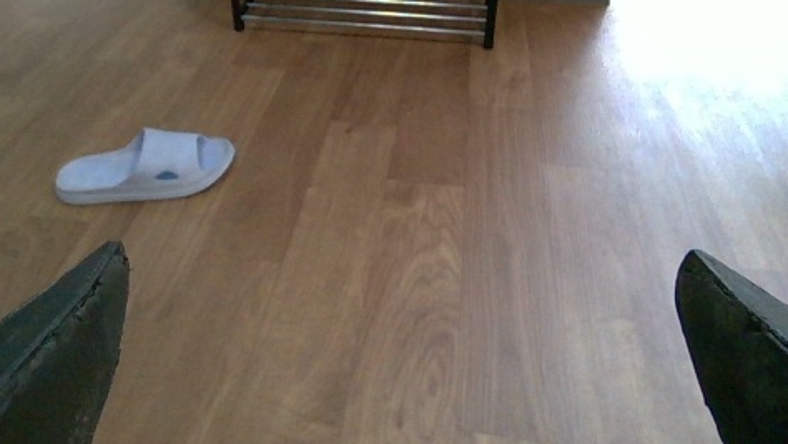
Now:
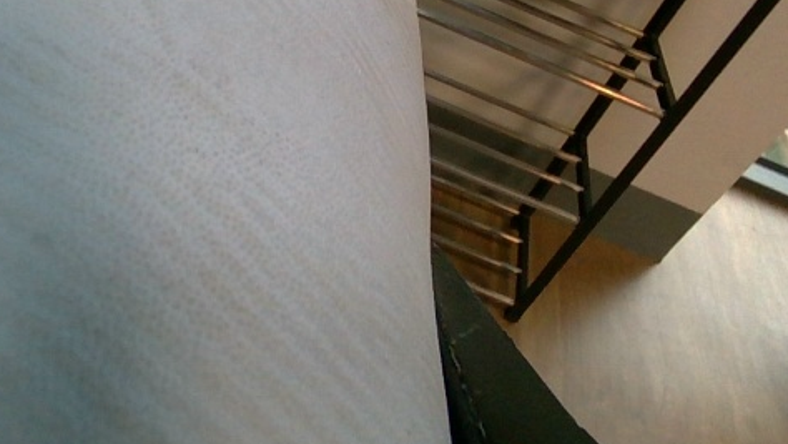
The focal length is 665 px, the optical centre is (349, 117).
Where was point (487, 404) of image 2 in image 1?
on the gripper
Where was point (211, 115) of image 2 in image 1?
out of view
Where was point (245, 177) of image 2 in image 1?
out of view
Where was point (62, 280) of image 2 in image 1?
out of view
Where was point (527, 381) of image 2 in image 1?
on the gripper
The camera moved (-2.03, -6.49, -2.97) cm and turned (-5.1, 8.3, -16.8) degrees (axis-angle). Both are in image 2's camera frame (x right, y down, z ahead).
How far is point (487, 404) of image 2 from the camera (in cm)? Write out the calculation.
Same point in image 1: it moves with the camera, so can't triangulate
Depth by eye ~ 6.6 cm
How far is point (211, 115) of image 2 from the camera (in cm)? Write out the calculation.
Same point in image 1: out of view, so can't triangulate
Depth by eye ~ 6.2 cm
